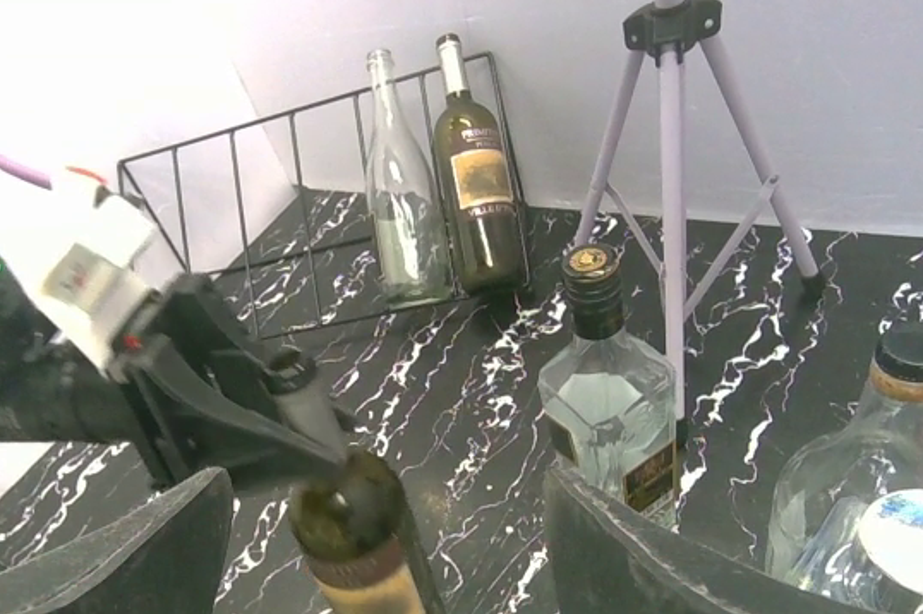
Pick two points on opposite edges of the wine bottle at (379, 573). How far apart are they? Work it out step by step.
Actual size ≈ 6.6 cm
Opposite edges: (326, 596), (424, 555)
Size in the image = √((424 − 326)² + (596 − 555)²) = 106 px
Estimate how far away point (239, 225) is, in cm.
108.2
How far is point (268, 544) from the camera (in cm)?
64.4
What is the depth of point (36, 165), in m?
0.817
